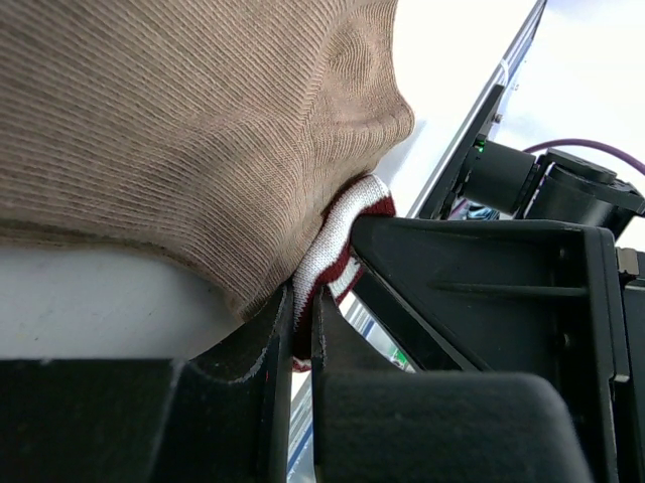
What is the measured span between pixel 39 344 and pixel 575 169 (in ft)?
1.282

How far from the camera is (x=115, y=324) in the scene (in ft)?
0.270

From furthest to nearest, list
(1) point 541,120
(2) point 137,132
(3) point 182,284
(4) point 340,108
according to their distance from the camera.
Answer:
(1) point 541,120 → (4) point 340,108 → (3) point 182,284 → (2) point 137,132

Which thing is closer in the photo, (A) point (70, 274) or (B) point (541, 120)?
(A) point (70, 274)

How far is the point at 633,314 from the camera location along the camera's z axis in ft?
0.420

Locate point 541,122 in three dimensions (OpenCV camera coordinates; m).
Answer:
(0.362, -0.200, 0.641)

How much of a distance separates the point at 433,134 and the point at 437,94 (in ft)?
0.134

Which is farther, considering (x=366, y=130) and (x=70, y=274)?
(x=366, y=130)

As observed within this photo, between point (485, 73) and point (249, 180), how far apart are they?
33.7 cm

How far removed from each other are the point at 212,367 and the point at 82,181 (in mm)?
38

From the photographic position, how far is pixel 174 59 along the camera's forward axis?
0.214 ft

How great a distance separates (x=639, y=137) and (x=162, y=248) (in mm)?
711

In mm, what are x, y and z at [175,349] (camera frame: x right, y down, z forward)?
(-39, 29, 107)

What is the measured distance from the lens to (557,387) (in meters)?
0.128

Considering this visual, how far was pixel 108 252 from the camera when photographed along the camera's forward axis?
0.073 meters

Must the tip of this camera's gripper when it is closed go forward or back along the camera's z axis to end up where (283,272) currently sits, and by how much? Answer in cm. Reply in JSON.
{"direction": "back", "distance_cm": 1.9}

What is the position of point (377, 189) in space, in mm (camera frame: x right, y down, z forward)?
(21, -21, 150)

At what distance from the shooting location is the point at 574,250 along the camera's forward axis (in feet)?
0.435

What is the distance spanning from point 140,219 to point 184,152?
16mm

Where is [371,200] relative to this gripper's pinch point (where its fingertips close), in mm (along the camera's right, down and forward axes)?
(25, -34, 0)

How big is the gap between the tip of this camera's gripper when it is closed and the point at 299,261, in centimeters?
1.7

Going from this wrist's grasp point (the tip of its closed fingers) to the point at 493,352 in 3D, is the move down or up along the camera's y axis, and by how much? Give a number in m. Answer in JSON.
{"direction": "down", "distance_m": 0.019}

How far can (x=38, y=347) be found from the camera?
0.068m

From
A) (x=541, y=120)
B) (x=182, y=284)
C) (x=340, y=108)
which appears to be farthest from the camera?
(x=541, y=120)

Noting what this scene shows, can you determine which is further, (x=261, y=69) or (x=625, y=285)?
(x=625, y=285)

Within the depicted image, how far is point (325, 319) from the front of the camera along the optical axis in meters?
0.104

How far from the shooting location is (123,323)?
3.32 inches
